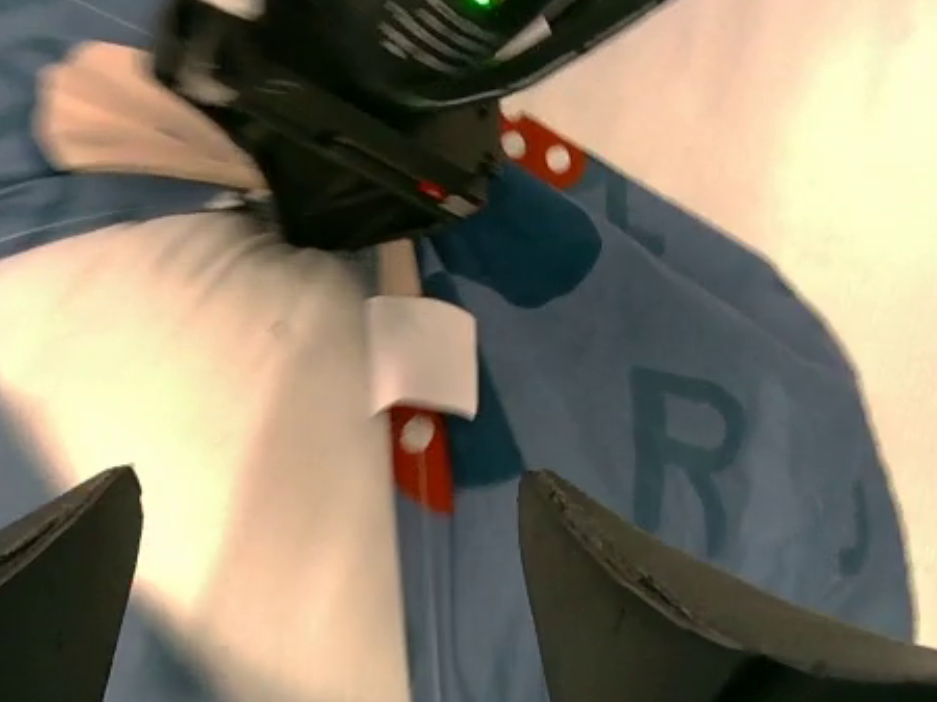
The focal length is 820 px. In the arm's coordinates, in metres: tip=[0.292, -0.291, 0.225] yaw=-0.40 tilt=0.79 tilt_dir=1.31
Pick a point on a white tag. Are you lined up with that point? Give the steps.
White tag: at (425, 338)
Where the gripper would land if it went straight down: (382, 423)
Offset right in the picture: about 0.011 m
Offset up in the picture: about 0.023 m
Picture right, in the arm's axes = (cos(yaw), sin(yaw)) = (cos(-0.40), sin(-0.40)) = (0.921, -0.389)
Picture up, in the arm's axes = (-sin(yaw), cos(yaw)) = (0.389, 0.921)
Move = offset right * picture right + offset up * picture up = 0.011 * (0.921, -0.389) + 0.023 * (0.389, 0.921) = (0.019, 0.017) m
Target = tip + move = (0.292, -0.291) + (0.019, 0.017) = (0.311, -0.274) m
Distance to move = sqrt(0.019^2 + 0.017^2) = 0.025 m
Lined up (within 0.02 m)? 0.025 >= 0.02, so no
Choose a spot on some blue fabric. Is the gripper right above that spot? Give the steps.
Blue fabric: at (656, 369)
Where the gripper would land if it went straight down: (382, 423)
Offset right in the picture: about 0.082 m
Offset up in the picture: about 0.012 m
Picture right, in the arm's axes = (cos(yaw), sin(yaw)) = (cos(-0.40), sin(-0.40)) = (0.921, -0.389)
Picture up, in the arm's axes = (-sin(yaw), cos(yaw)) = (0.389, 0.921)
Move = offset right * picture right + offset up * picture up = 0.082 * (0.921, -0.389) + 0.012 * (0.389, 0.921) = (0.080, -0.021) m
Target = tip + move = (0.292, -0.291) + (0.080, -0.021) = (0.372, -0.312) m
Distance to move = sqrt(0.080^2 + (-0.021)^2) = 0.083 m
Lined up (within 0.02 m)? 0.083 >= 0.02, so no
